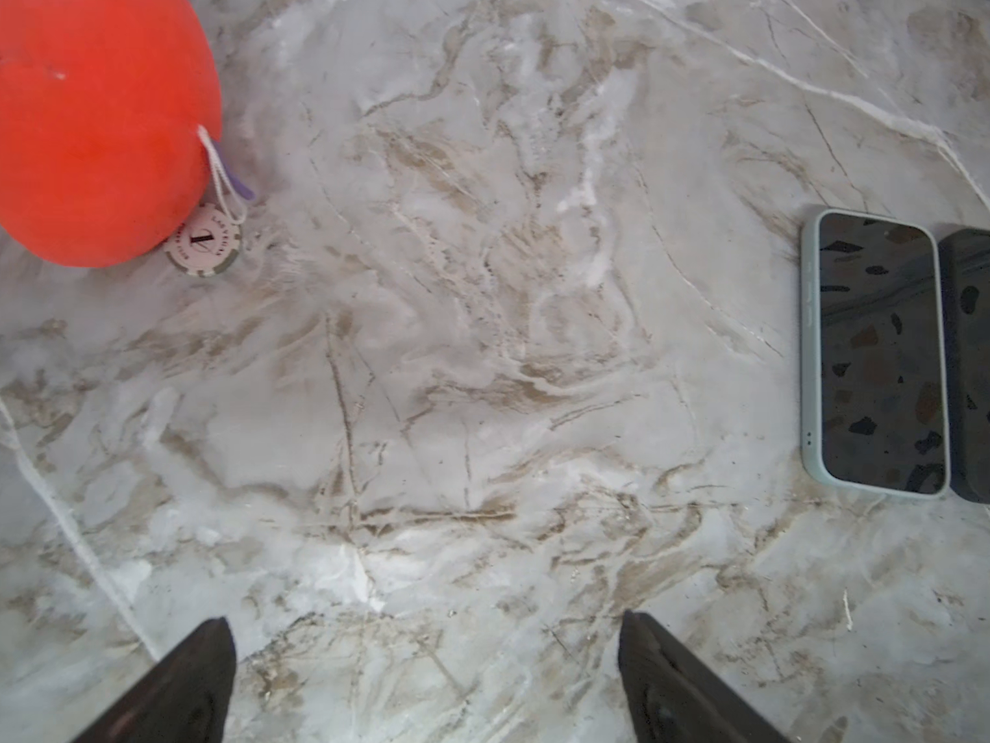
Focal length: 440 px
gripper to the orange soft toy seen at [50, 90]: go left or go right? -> left
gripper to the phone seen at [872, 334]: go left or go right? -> right
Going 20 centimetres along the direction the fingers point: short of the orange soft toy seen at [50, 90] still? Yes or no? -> no
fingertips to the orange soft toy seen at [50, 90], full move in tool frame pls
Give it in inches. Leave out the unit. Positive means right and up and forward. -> (-5.3, 4.3, 5.1)
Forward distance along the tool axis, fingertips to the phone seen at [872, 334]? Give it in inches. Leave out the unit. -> 6.6
